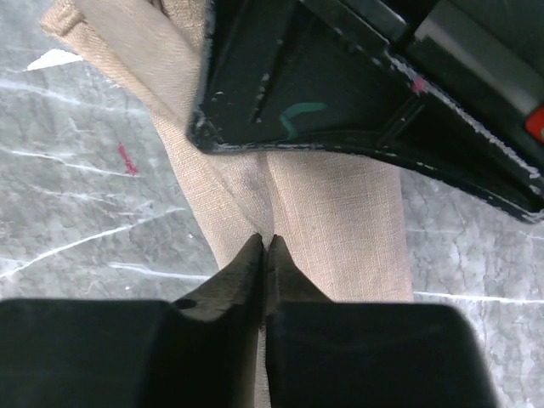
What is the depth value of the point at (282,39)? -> It's roughly 94 millimeters from the lens.
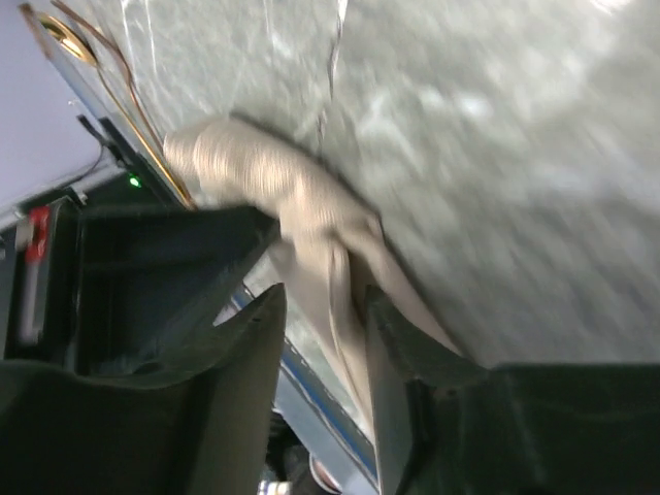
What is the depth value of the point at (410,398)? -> It's roughly 58 millimeters from the lens.
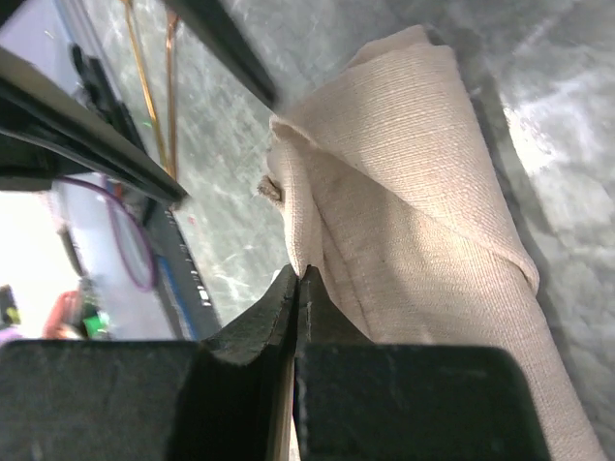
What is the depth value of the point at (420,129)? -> It's roughly 121 millimeters from the lens.
